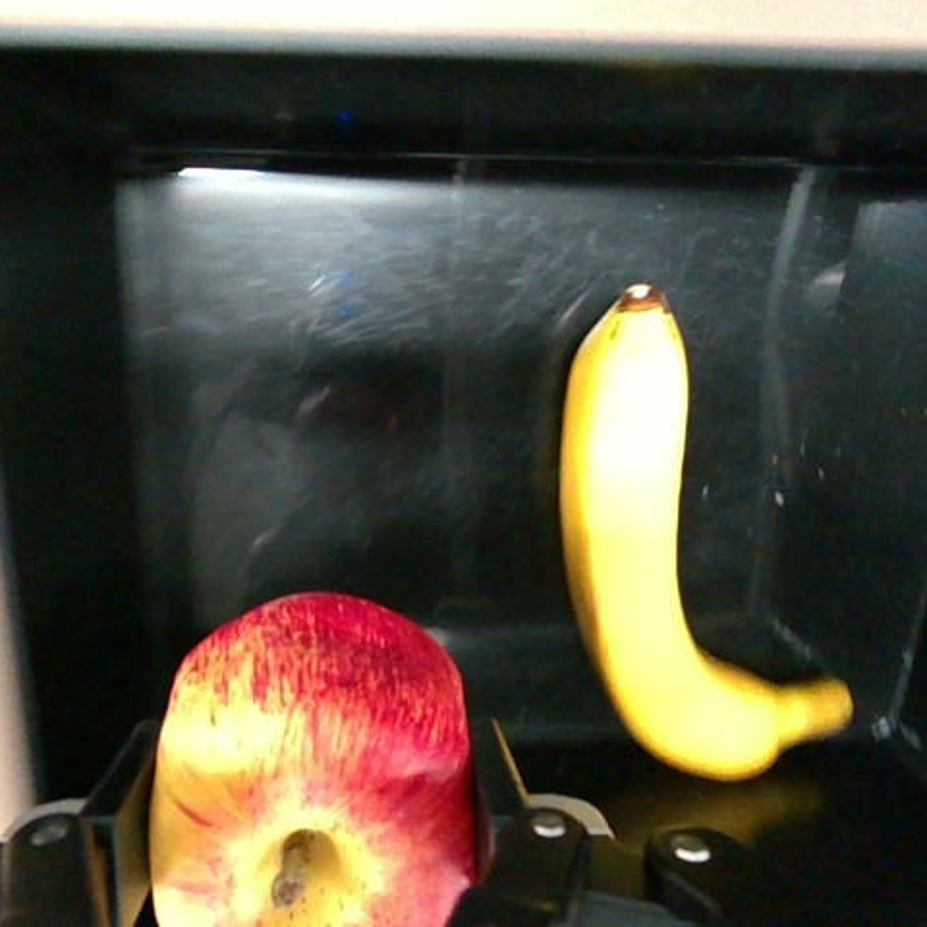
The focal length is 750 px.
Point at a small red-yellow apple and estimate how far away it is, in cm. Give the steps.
Position in the image: (315, 732)
Endpoints: (157, 759), (472, 759)
Size in the image = 472 − 157 = 315 px
Real size ≈ 5.7 cm
Distance = focal length × real size / size in the image = 750 × 5.7 / 315 = 13.6 cm
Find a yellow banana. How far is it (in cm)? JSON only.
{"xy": [632, 541], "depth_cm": 24.1}
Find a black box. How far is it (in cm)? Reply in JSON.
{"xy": [381, 387], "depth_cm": 26.4}
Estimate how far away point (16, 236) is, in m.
0.177
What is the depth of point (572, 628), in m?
0.294
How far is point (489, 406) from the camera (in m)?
0.267
